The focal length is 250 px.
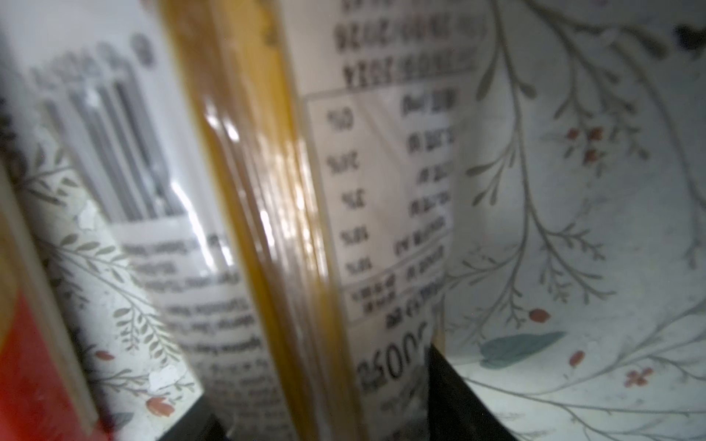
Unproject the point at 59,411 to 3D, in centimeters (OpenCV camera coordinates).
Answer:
(-9.7, 6.4, 8.5)

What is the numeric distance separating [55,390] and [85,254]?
0.046m

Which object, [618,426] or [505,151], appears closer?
[505,151]

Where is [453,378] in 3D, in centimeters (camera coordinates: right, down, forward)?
(3.3, 4.4, 7.1)

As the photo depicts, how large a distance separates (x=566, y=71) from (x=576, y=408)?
13.6cm

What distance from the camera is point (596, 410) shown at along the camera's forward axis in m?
0.113

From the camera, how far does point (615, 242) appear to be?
0.081m

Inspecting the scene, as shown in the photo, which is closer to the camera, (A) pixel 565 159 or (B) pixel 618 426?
(A) pixel 565 159

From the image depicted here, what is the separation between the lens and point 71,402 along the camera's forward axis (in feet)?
0.293

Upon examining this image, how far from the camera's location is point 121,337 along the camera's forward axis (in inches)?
3.65

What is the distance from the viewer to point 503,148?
0.226ft

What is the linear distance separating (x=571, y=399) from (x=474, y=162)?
0.389 feet

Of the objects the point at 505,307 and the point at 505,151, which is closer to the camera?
the point at 505,151

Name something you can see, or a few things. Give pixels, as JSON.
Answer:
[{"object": "clear bag", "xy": [267, 229]}]

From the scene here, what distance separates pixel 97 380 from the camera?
10.1cm

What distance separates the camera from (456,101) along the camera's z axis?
0.064 meters

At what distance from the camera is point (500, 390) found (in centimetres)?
10.7

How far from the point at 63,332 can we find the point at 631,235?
19.3 cm
